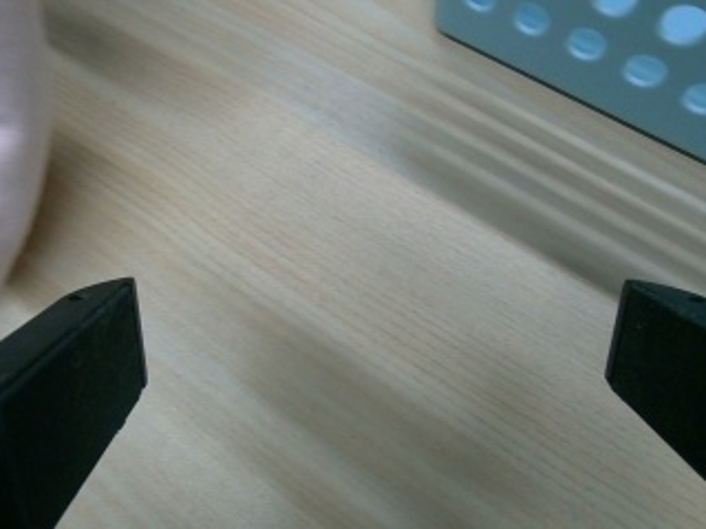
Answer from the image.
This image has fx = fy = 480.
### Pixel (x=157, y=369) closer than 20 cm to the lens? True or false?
true

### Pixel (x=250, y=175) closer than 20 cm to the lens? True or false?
true

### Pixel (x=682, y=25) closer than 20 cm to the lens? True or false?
true

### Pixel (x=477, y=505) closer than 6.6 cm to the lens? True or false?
false

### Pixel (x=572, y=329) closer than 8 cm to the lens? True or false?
false

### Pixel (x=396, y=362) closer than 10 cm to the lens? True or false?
false

